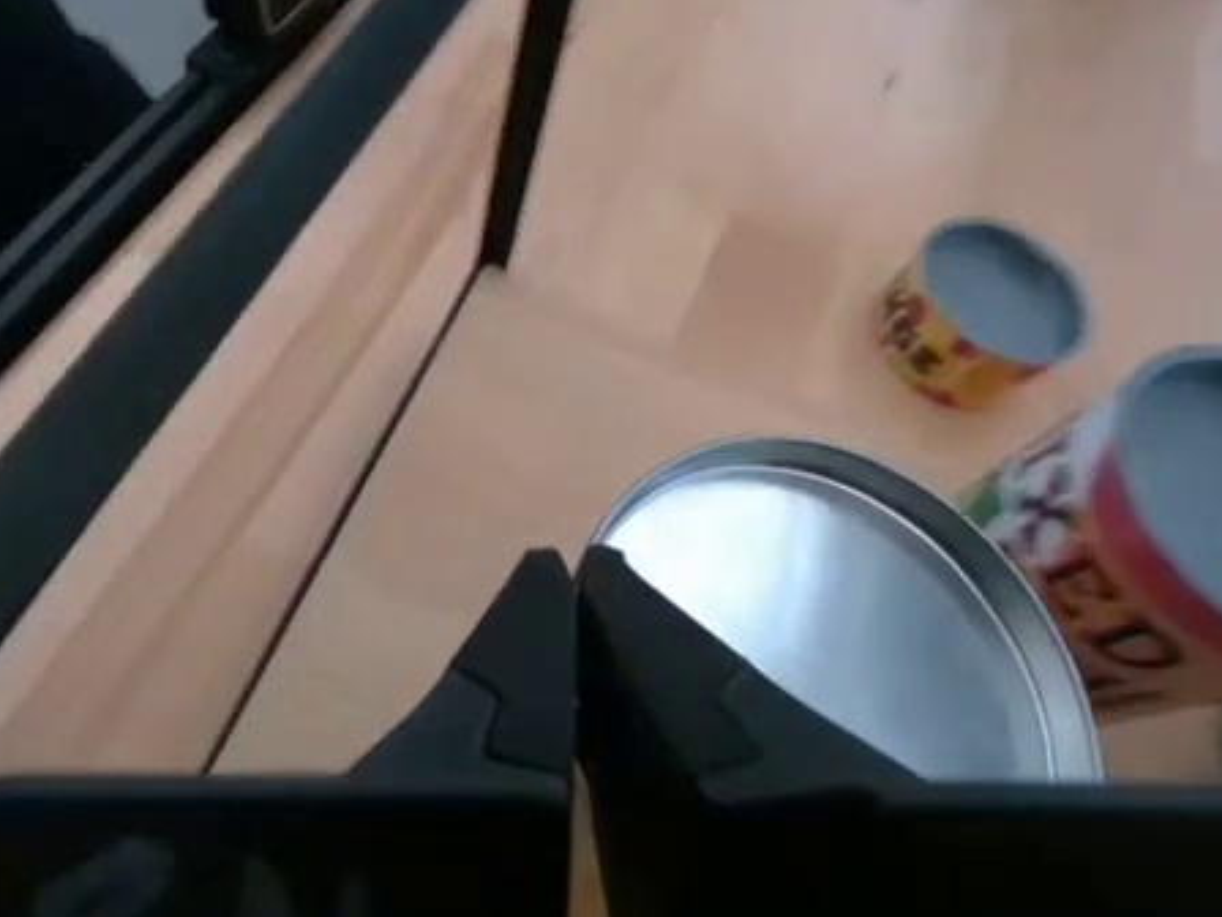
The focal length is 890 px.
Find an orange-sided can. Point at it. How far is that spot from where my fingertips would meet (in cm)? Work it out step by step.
Where the fingertips would meet: at (568, 589), depth ≈ 10.9 cm
Orange-sided can: at (980, 315), depth ≈ 30.8 cm
Forward = object depth - fingertip depth = 30.8 - 10.9 = 19.9 cm
Right of the fingertips ≈ 16.4 cm
Down from the fingertips ≈ -6.1 cm
Straight-line distance = √(forward² + right² + down²) = √(19.9² + 16.4² + (-6.1)²) = 26.5 cm
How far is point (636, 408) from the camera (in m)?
0.25
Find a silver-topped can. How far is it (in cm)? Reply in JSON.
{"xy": [1168, 511], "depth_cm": 15.8}
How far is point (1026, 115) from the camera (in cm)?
41.1
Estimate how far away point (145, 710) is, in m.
0.23
